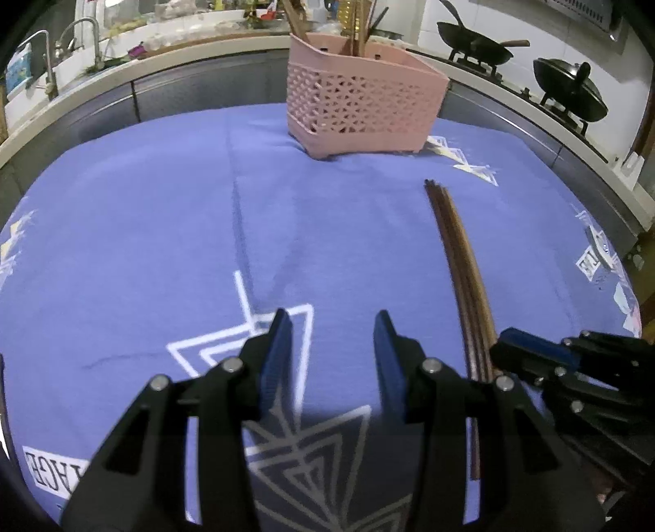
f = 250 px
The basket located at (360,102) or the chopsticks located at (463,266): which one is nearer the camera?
chopsticks
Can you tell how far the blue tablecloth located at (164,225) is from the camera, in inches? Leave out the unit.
6.0
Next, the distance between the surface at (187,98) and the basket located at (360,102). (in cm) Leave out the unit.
52.7
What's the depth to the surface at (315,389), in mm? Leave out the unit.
110
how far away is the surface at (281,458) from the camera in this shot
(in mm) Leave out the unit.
87
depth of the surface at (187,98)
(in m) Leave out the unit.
0.453
